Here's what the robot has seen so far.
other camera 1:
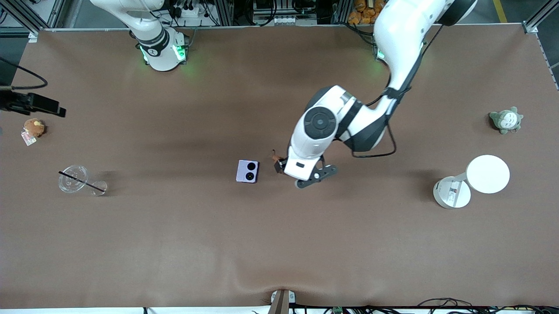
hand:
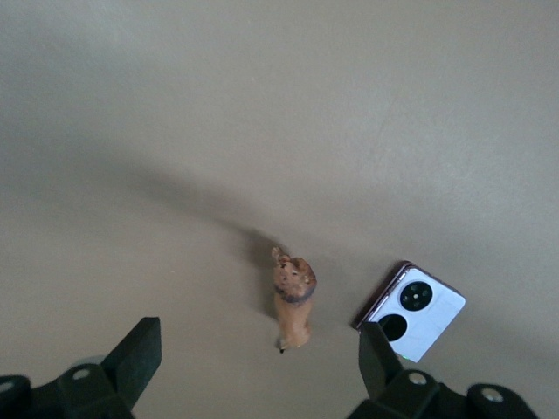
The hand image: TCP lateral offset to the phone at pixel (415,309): Right by 0.137 m.
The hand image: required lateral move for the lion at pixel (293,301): Right.
